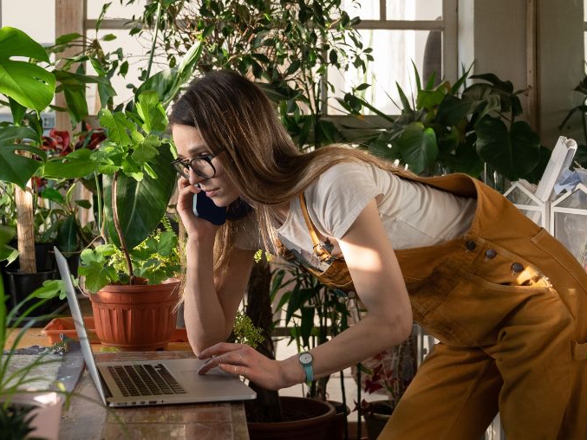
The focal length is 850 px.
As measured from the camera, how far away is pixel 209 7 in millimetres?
2758

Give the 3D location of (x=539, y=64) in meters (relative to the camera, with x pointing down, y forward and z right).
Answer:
(-0.57, 3.12, 0.90)

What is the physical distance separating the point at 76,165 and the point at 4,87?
9.4 inches

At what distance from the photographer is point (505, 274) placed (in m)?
1.75

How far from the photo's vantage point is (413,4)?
3.37 m

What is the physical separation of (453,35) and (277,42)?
838mm

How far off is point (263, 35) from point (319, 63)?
0.52 m

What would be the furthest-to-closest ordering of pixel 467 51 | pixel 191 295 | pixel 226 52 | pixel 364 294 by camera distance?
pixel 467 51, pixel 226 52, pixel 191 295, pixel 364 294

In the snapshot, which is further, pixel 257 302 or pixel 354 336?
pixel 257 302

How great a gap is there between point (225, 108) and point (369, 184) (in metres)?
0.32

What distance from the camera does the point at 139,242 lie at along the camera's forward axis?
6.68ft

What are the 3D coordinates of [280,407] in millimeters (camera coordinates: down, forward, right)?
(613, 2768, -43)

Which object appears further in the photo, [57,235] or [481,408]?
[57,235]

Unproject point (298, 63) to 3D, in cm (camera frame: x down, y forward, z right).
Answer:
(-52, 284, 2)

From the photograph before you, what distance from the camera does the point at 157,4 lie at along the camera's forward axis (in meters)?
2.71

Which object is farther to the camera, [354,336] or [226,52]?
[226,52]

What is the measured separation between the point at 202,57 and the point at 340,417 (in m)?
1.29

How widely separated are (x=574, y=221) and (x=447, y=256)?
84 centimetres

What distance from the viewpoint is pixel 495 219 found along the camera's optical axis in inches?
69.3

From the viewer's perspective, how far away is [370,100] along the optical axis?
344 centimetres

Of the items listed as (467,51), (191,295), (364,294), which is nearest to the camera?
(364,294)

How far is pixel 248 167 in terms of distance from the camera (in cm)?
165

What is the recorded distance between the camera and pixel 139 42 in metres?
3.13
